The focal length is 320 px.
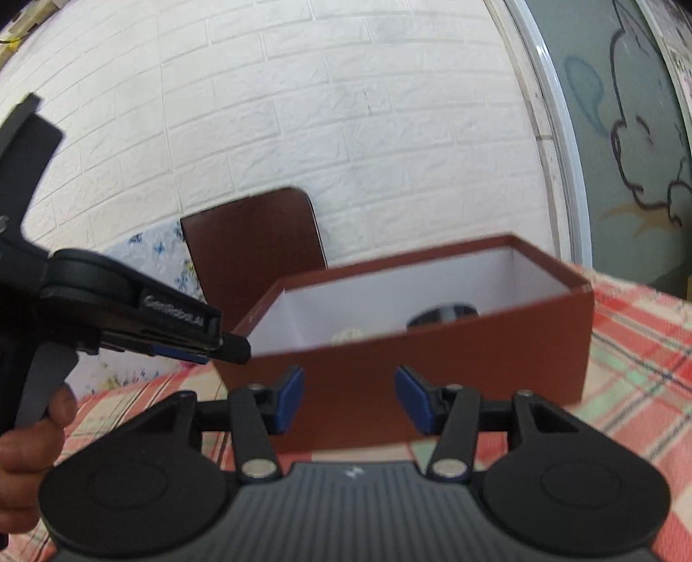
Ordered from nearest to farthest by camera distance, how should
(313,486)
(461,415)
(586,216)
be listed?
(313,486) < (461,415) < (586,216)

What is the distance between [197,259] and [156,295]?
1.298ft

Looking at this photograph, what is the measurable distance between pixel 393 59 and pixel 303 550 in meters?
0.625

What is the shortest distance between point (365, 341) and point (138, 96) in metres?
0.586

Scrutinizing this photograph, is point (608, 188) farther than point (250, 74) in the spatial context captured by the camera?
Yes

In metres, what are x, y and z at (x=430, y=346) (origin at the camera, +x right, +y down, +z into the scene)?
(0.046, 0.029, 0.190)

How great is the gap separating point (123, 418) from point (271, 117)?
0.512 metres

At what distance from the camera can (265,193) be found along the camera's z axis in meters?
0.462

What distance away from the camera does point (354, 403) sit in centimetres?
21.5

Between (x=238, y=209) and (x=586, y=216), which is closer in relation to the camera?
(x=238, y=209)

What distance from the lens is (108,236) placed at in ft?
1.450

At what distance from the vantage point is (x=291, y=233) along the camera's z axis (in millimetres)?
479

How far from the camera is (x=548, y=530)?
3.5 cm

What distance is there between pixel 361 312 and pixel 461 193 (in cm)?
31.0

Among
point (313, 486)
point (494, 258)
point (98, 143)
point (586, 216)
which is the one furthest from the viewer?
point (586, 216)

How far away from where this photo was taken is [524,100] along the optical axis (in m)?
0.499

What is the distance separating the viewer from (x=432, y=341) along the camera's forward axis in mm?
188

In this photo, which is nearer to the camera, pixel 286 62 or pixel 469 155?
pixel 286 62

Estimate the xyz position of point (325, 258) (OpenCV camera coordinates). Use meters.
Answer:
(-0.045, -0.062, 0.498)

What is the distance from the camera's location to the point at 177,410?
0.255ft

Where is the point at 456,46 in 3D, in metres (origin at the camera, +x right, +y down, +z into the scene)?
(0.197, -0.487, 0.457)

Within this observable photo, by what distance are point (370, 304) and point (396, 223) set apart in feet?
0.670

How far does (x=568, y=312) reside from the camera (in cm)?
17.4
